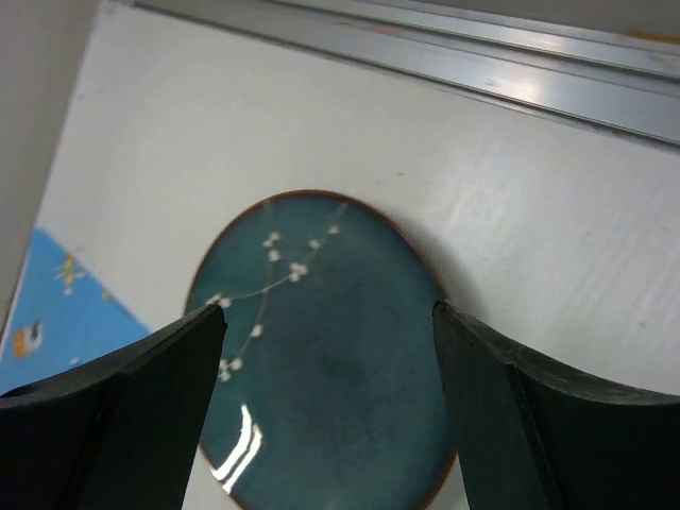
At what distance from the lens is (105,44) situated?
47.3cm

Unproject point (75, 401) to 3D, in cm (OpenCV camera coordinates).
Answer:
(-4.4, 2.3, 6.8)

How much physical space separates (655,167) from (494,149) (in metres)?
0.07

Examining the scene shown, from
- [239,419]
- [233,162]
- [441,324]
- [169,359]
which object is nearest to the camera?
[169,359]

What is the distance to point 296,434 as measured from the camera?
0.913 ft

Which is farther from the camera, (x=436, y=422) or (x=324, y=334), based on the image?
(x=324, y=334)

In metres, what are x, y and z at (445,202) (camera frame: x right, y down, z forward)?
(0.061, -0.033, 0.247)

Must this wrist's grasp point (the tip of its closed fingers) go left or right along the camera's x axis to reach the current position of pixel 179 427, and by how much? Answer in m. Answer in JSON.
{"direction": "left", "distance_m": 0.037}

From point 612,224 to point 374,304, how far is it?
131 millimetres

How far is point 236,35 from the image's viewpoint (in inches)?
14.09

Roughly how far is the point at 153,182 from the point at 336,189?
210 mm

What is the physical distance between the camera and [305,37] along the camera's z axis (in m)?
0.32

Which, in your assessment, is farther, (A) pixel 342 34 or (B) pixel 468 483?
(A) pixel 342 34

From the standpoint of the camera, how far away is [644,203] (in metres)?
0.20

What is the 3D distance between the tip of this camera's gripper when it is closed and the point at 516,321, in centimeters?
12.0

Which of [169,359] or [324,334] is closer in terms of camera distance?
[169,359]

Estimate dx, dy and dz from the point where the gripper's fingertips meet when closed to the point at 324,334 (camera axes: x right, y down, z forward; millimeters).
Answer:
(-6, 30, 126)

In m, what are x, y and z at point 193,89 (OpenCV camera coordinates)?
(-0.135, -0.154, 0.381)

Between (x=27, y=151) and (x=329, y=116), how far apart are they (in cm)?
44.2

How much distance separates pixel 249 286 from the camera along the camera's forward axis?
306mm

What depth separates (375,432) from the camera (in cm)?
24.8

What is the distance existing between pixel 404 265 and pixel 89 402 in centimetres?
18.6

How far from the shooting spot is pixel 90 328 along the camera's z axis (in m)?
0.43

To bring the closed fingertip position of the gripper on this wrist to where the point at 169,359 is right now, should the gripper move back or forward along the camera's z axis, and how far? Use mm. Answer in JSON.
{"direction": "back", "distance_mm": 47}

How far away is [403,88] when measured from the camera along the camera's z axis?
27.0 cm

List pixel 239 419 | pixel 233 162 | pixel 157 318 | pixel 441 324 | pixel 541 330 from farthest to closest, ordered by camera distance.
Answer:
1. pixel 157 318
2. pixel 233 162
3. pixel 239 419
4. pixel 541 330
5. pixel 441 324

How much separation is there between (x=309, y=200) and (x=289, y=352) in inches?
4.10
